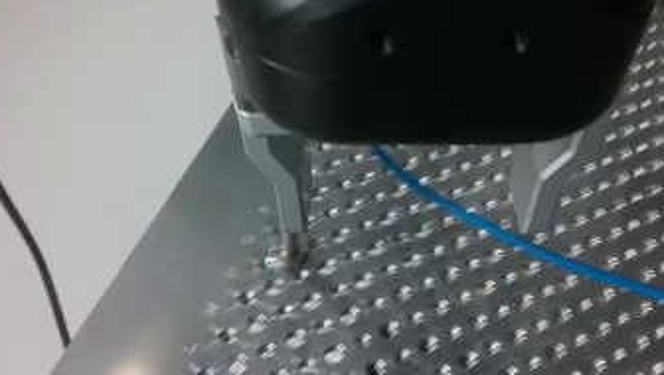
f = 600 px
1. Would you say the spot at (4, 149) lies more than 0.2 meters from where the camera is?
Yes.
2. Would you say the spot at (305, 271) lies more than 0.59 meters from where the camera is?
No.
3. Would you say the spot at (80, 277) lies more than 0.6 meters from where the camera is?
No.
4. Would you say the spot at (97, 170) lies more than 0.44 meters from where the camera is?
No.
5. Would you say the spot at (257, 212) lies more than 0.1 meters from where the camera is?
Yes.
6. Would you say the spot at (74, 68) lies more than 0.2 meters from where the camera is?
Yes.
